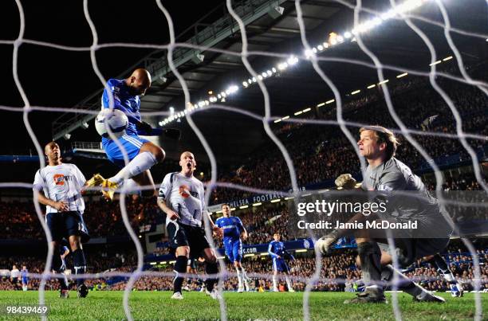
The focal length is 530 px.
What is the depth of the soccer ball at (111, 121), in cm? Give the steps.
Endpoints: (94, 122), (128, 122)
True size ≈ 32.4 cm
Apparent size = 128 - 94 = 34 px
Depth = focal length × true size / apparent size = 530 × 32.4 / 34 = 505.1 cm
